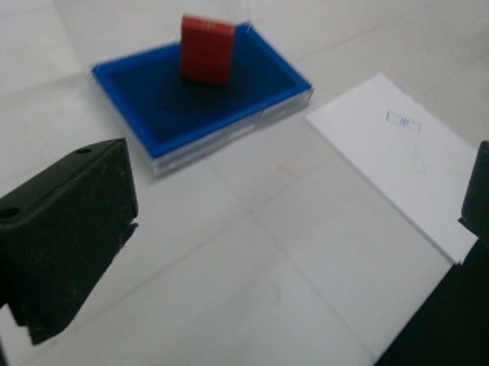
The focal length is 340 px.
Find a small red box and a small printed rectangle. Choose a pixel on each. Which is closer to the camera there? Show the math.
Small red box: pixel (208, 34), depth ≈ 20.2 cm
Small printed rectangle: pixel (397, 119), depth ≈ 28.3 cm
Comparison: 20.2 < 28.3
Closer to the camera: small red box
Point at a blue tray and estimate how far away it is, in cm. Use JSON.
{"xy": [176, 109], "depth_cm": 21.7}
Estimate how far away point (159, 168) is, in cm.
20.2
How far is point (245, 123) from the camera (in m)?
0.230
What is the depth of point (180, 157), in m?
0.209
